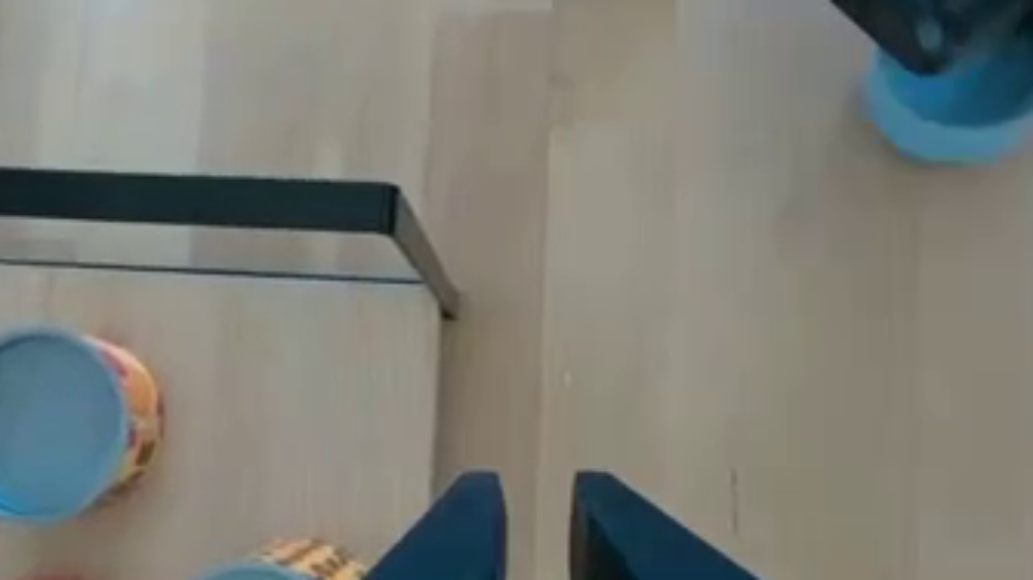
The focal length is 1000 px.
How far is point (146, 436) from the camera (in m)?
0.335
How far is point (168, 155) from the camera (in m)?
0.407
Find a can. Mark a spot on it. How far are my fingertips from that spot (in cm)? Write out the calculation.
Where the fingertips would meet: at (529, 514), depth ≈ 11.0 cm
Can: at (53, 393), depth ≈ 32.4 cm
Ahead = object depth - fingertip depth = 32.4 - 11.0 = 21.4 cm
Right of the fingertips ≈ -13.4 cm
Down from the fingertips ≈ -0.2 cm
Straight-line distance = √(ahead² + right² + down²) = √(21.4² + (-13.4)² + (-0.2)²) = 25.2 cm
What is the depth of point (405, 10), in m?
0.402
